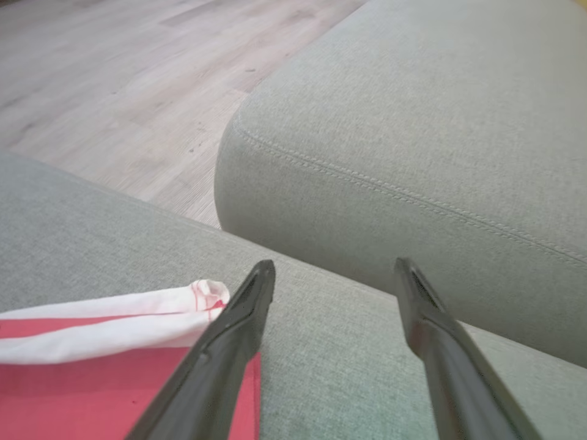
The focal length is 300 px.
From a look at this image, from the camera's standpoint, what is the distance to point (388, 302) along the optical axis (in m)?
0.182

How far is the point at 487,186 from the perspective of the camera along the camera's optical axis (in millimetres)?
269

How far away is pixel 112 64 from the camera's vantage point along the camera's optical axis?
1.169 metres

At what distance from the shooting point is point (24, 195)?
0.761 ft

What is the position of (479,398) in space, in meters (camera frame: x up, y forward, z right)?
(-0.036, 0.053, 0.037)

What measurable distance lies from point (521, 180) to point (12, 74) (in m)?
1.505

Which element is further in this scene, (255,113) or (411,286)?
(255,113)

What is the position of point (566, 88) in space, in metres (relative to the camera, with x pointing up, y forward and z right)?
(0.181, 0.371, 0.369)

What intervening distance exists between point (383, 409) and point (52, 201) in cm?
25.3

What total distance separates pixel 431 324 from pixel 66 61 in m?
1.503

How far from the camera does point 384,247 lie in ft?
0.997

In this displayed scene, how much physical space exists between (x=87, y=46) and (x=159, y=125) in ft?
2.129

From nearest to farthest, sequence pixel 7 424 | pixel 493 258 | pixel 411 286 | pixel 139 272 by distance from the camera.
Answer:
pixel 411 286 < pixel 7 424 < pixel 139 272 < pixel 493 258

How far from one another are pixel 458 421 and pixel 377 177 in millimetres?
262

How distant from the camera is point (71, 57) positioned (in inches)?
47.36

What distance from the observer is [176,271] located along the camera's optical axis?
187 mm

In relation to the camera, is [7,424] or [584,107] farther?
[584,107]

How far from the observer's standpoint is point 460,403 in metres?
0.055

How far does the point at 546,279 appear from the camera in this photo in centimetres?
24.9

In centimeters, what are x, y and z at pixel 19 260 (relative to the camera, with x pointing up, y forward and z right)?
(-2.3, 18.7, -15.8)

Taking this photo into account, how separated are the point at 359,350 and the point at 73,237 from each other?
189 mm

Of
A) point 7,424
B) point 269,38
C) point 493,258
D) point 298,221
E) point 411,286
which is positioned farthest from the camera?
point 269,38

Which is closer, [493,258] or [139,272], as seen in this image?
[139,272]
